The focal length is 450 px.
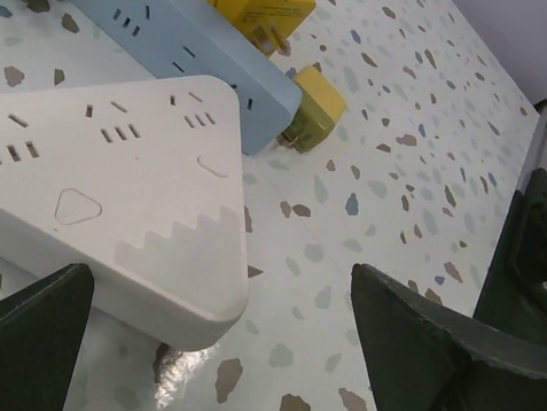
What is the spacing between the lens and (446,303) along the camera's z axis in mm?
325

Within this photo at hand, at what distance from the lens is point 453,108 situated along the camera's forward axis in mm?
474

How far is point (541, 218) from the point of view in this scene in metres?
0.439

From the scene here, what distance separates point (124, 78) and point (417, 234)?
0.232 metres

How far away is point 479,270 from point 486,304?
3.1 cm

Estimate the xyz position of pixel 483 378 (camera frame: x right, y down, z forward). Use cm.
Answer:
(3.3, 2.7, 7.2)

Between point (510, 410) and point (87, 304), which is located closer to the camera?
point (510, 410)

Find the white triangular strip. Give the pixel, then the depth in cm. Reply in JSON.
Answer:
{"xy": [88, 185], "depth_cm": 15.7}

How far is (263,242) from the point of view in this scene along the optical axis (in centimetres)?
24.5

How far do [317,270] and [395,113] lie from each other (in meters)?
0.195

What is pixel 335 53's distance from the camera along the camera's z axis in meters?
0.376

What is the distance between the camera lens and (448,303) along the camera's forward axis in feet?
1.068

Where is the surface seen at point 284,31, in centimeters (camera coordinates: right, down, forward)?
(0.7, -10.8, 27.8)

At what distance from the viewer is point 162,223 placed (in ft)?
0.545

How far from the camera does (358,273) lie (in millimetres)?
142

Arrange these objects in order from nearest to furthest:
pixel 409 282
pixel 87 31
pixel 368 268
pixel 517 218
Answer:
pixel 368 268
pixel 87 31
pixel 409 282
pixel 517 218

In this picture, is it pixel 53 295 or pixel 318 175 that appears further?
pixel 318 175

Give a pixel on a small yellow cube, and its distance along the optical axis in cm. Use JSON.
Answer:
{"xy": [317, 110], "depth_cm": 27.9}

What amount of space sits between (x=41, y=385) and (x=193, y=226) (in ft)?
0.263
